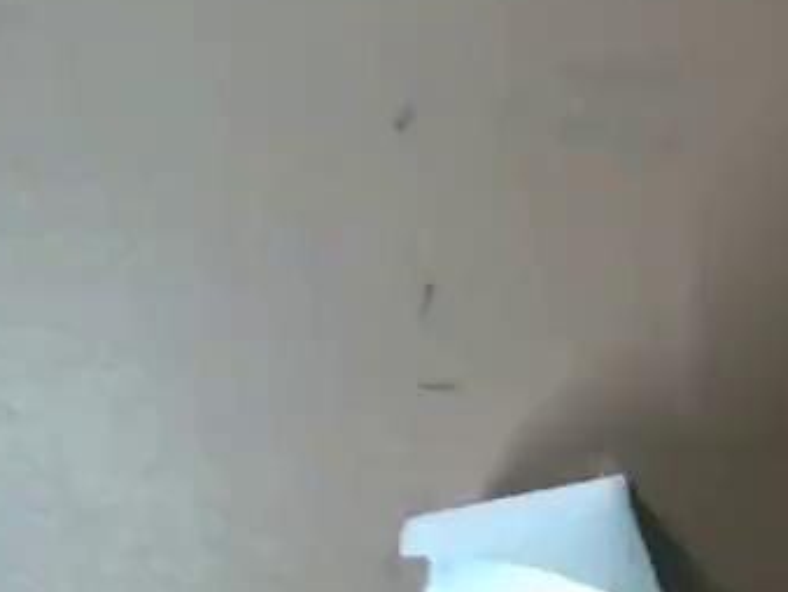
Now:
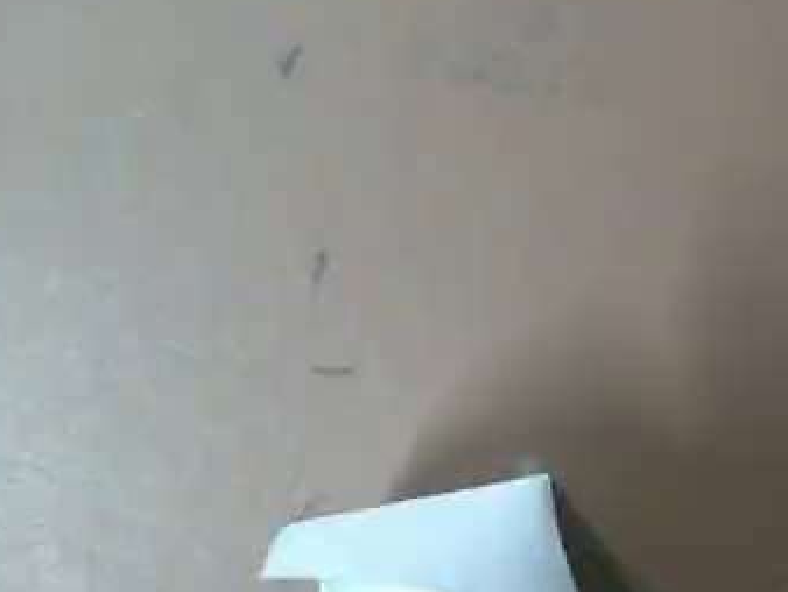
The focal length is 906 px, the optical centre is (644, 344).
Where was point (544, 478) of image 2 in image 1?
[620, 478]
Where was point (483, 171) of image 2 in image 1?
[565, 213]
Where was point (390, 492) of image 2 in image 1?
[487, 491]
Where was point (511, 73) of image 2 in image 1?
[589, 129]
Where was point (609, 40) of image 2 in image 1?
[674, 100]
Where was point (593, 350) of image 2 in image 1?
[661, 367]
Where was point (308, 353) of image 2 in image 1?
[414, 372]
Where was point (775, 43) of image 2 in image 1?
out of view
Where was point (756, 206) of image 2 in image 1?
out of view
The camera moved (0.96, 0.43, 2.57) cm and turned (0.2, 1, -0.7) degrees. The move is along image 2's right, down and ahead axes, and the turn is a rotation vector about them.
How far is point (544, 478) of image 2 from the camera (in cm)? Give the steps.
Same point in image 1: (620, 478)
Lens distortion: small
Without the rotation = (620, 478) rotated by (-0.2, -1, 0.7) degrees = (602, 481)
Shift in x = 602 - 544 = 58 px
Pixels from centre = 602 - 644 = -42 px
Depth = (focal length × move right - pixels from centre × move ahead) / shift = (906 × 0.96 - (-42) × 2.57) / 58 = (869.76 - (-107.94)) / 58 = 977.7 / 58 = 16.9 cm
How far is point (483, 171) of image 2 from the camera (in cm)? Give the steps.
Same point in image 1: (565, 213)
Lens distortion: small
Without the rotation = (565, 213) rotated by (-0.2, -1, 0.7) degrees = (551, 215)
Shift in x = 551 - 483 = 68 px
Pixels from centre = 551 - 644 = -93 px
Depth = (focal length × move right - pixels from centre × move ahead) / shift = (906 × 0.96 - (-93) × 2.57) / 68 = (869.76 - (-239.01)) / 68 = 1108.77 / 68 = 16.3 cm
